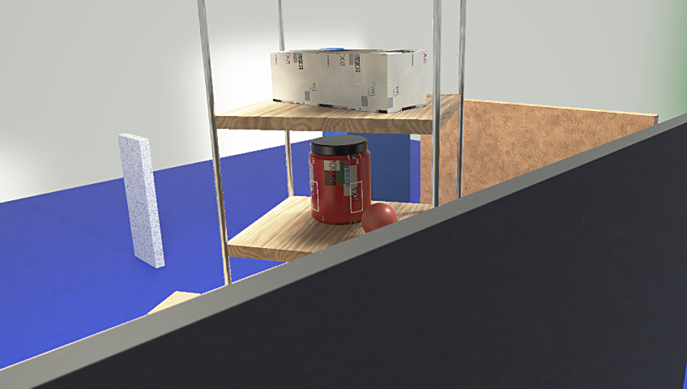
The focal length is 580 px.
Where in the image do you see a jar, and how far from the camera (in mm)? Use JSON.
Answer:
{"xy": [339, 178], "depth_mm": 800}

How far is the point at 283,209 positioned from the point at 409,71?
1.040ft

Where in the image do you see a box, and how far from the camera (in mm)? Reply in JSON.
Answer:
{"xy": [351, 79], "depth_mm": 714}

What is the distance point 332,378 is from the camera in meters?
0.304

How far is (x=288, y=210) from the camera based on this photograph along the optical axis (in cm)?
90.0

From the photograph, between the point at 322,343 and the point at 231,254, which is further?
the point at 231,254

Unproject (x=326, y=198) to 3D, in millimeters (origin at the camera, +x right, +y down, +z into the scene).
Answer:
(-24, 5, 813)

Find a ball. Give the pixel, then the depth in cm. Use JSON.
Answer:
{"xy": [377, 216], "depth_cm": 74.2}

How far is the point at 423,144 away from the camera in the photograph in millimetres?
1422

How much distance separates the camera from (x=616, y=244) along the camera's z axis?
1.808ft

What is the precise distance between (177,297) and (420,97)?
0.536m

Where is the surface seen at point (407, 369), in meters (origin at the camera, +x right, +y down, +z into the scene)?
(0.039, 0.105, 0.350)

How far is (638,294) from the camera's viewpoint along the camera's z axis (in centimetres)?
62.3

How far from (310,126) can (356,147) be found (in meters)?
0.128

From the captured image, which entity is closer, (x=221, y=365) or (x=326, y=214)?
(x=221, y=365)

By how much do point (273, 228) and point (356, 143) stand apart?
167 mm

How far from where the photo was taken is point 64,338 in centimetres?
260.6

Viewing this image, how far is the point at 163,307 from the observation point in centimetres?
93.9

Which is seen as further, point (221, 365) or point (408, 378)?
point (408, 378)

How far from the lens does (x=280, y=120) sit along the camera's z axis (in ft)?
2.277
